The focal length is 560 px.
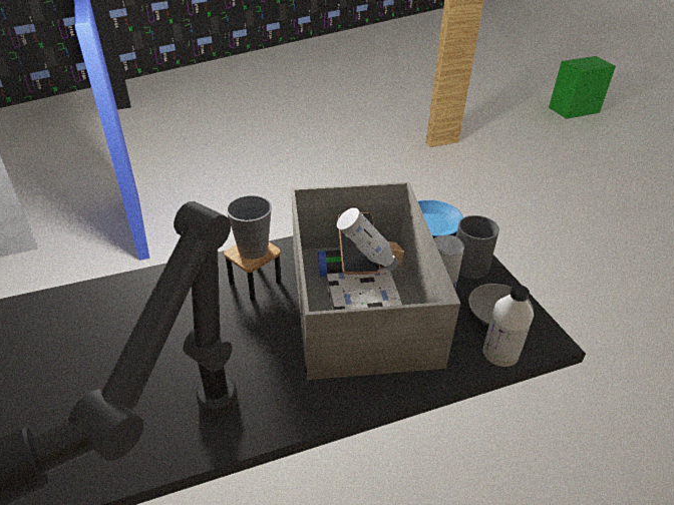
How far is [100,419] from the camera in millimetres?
565

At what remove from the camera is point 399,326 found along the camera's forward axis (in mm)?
953

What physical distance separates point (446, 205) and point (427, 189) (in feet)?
4.612

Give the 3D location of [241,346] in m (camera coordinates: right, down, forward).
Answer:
(-0.186, 0.182, 1.074)

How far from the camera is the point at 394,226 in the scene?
1.293 m

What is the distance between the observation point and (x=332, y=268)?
1195 mm

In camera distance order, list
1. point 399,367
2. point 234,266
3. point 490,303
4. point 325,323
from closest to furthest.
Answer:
point 325,323 → point 399,367 → point 490,303 → point 234,266

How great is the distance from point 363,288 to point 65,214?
6.469 feet

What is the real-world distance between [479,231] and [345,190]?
12.47 inches

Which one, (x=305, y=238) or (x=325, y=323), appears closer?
(x=325, y=323)

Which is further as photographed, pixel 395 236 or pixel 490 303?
pixel 395 236

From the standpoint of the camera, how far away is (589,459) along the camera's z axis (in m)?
1.681

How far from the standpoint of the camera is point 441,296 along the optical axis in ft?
3.338

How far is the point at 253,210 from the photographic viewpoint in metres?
1.145

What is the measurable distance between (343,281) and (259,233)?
209 mm

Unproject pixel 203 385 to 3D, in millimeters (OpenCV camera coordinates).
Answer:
(-225, 223, 925)

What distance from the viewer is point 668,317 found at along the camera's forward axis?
214.6cm
